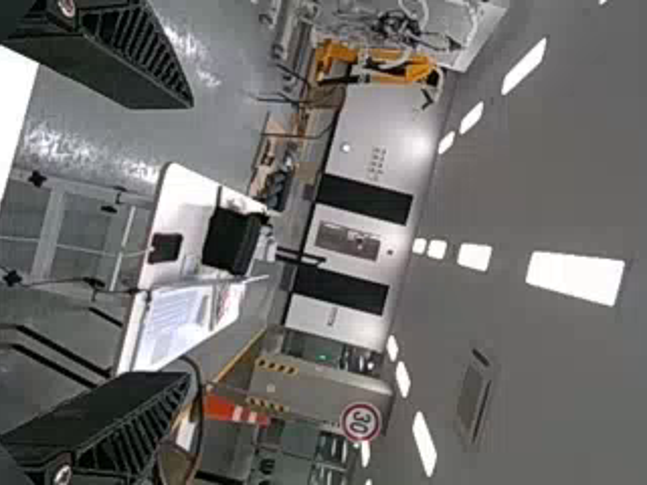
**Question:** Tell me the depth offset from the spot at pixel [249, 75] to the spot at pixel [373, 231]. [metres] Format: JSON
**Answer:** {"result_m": 5.34}

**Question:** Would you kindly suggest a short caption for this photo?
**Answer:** Sideways view of a robotics workspace

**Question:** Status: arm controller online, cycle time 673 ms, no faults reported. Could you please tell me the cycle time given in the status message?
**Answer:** 673 ms

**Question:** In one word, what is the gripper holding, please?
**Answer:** Nothing

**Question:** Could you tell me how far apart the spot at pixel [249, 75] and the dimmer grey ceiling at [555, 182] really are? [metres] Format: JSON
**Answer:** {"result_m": 2.72}

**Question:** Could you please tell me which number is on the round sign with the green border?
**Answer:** The round sign's border is red rather than green, and the number on it is 30.

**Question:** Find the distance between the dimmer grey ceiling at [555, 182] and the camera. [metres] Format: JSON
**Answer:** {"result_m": 3.50}

